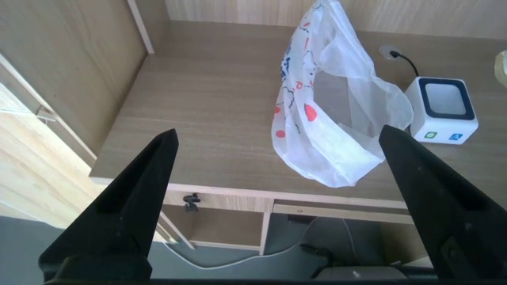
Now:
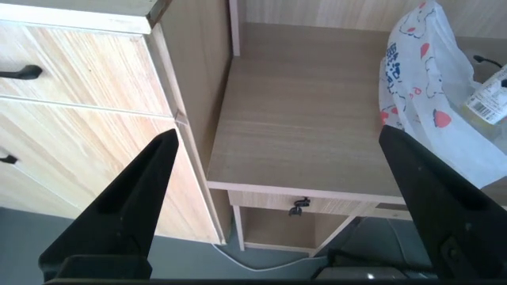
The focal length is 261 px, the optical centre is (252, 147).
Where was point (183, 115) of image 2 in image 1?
[49, 112]
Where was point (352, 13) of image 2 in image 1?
[271, 10]
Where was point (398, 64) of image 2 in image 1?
[288, 59]
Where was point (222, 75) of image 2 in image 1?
[128, 73]
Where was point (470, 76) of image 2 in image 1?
[371, 71]
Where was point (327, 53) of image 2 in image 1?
[243, 50]
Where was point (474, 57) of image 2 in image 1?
[391, 52]
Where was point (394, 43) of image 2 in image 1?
[292, 39]
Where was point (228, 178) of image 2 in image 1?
[110, 174]
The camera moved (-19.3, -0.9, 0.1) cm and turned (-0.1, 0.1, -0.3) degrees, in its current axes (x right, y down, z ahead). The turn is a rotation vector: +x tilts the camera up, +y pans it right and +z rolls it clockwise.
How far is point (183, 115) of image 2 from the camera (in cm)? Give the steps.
Same point in image 1: (49, 112)
Lens distortion: small
With the camera's turn undone = (49, 112) rotated by (0.1, -0.1, 0.3) degrees = (48, 110)
Shift in x = 48 - 183 = -135 px
Pixels from centre = 48 - 252 = -204 px
Depth = (focal length * move right - pixels from centre * move ahead) / shift = (261 * (-19.3) - (-204) * 0.1) / (-135) = (-5037.3 - (-20.4)) / (-135) = -5016.9 / (-135) = 37.2 cm
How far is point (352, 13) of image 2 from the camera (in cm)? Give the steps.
Same point in image 1: (271, 10)
Lens distortion: small
With the camera's turn undone = (271, 10) rotated by (0.1, -0.1, 0.3) degrees = (271, 10)
Shift in x = 271 - 352 = -81 px
Pixels from centre = 271 - 252 = 19 px
Depth = (focal length * move right - pixels from centre * move ahead) / shift = (261 * (-19.3) - 19 * 0.1) / (-81) = (-5037.3 - 1.9) / (-81) = -5039.2 / (-81) = 62.2 cm
